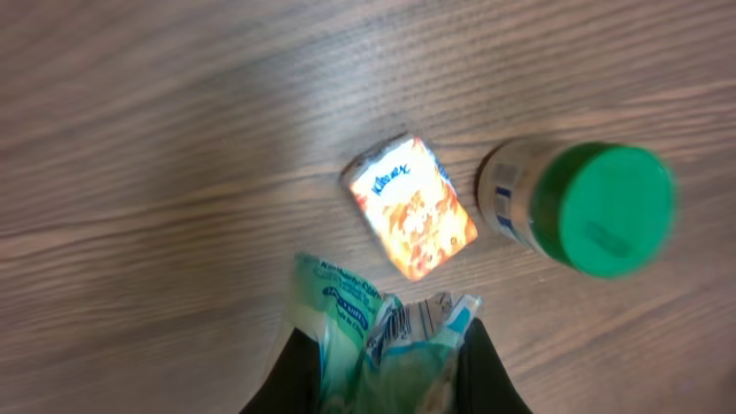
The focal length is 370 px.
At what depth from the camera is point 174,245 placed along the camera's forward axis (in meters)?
0.222

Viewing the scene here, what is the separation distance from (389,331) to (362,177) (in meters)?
0.141

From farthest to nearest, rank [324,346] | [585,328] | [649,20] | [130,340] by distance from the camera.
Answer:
[585,328]
[649,20]
[130,340]
[324,346]

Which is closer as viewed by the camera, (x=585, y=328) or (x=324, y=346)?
(x=324, y=346)

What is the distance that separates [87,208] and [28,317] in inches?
2.92

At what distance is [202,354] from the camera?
0.783 feet

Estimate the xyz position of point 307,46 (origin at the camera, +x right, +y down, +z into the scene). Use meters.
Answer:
(-0.036, -0.093, 0.214)

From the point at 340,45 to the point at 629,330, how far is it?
31.6cm

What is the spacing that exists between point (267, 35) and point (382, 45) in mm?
66

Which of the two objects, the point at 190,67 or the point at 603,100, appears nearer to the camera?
the point at 190,67

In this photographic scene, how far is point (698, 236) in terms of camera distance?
0.983 feet

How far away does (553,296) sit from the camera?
0.930 ft

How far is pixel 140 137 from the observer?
8.13 inches

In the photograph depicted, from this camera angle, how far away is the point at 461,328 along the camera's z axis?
74 mm

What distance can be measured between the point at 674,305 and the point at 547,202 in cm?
22.8

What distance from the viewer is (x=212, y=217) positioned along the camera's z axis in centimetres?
22.3

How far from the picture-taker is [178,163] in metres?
0.213

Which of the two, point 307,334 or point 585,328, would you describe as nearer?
point 307,334

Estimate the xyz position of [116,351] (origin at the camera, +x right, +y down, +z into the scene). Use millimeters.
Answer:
(-155, 88, 227)

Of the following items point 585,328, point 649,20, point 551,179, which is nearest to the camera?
point 551,179

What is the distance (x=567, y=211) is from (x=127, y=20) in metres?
0.242

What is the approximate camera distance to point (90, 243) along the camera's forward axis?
212mm

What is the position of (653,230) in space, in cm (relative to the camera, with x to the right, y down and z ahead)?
(14.2, 1.1, 18.4)
